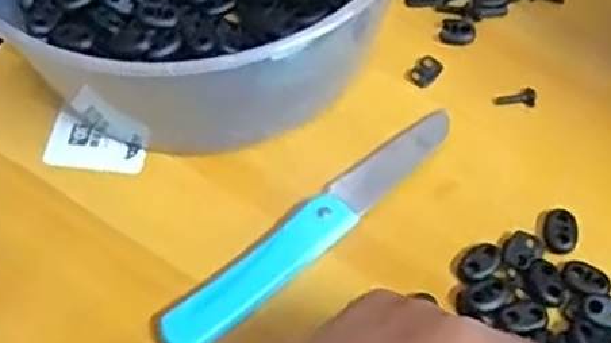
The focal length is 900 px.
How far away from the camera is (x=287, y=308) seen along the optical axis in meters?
0.394

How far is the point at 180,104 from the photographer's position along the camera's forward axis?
0.432 meters

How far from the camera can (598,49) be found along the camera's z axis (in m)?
0.466

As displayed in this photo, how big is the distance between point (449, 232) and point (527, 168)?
0.052 metres

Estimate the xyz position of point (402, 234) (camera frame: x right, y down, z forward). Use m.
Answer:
(0.044, 0.029, 0.413)

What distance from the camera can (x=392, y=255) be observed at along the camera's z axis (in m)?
0.408

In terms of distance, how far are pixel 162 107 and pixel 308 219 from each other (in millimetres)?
90

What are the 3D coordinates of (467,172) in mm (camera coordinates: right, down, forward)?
(77, 0, 427)

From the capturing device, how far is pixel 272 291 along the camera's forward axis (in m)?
0.394

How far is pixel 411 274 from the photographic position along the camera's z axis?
40.4 centimetres

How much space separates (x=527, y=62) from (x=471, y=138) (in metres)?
0.058

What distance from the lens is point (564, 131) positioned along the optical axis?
438 mm

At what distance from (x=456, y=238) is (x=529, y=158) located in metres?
0.057

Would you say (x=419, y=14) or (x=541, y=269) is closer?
(x=541, y=269)

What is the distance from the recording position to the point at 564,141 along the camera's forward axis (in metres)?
0.436

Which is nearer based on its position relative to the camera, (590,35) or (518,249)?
(518,249)

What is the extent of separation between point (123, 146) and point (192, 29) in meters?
0.068

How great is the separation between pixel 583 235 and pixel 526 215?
0.027m

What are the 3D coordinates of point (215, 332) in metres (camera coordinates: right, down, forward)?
(-0.038, 0.068, 0.384)

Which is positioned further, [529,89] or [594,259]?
[529,89]

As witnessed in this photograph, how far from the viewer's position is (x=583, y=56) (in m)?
0.463
